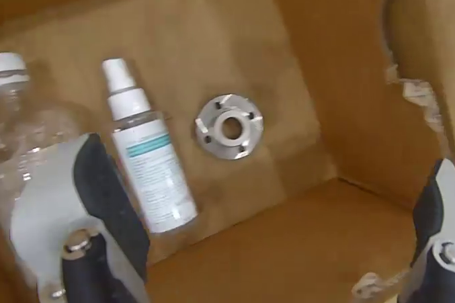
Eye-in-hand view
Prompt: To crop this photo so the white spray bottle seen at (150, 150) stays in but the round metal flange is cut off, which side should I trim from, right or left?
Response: Right

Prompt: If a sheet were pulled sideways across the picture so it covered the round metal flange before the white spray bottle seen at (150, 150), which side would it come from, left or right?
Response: Right

